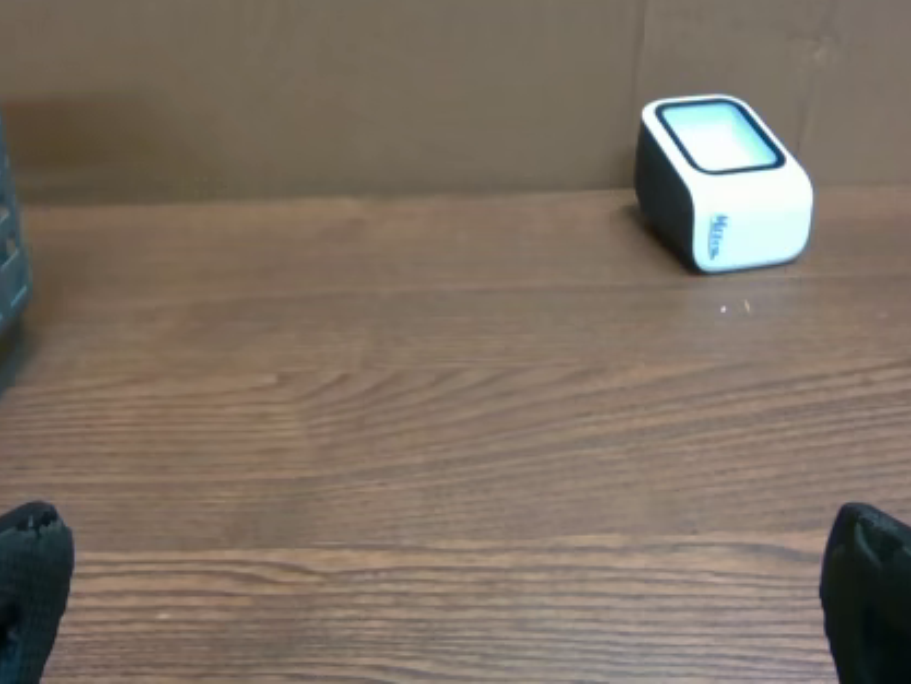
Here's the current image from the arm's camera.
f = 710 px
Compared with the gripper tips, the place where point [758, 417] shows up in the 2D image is higher.
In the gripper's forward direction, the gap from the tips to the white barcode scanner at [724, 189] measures 38.6 cm.
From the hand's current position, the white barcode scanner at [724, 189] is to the right.
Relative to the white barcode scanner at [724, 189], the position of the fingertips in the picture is lower.
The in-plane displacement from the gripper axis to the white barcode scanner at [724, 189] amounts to 19.1 cm right and 7.4 cm down.
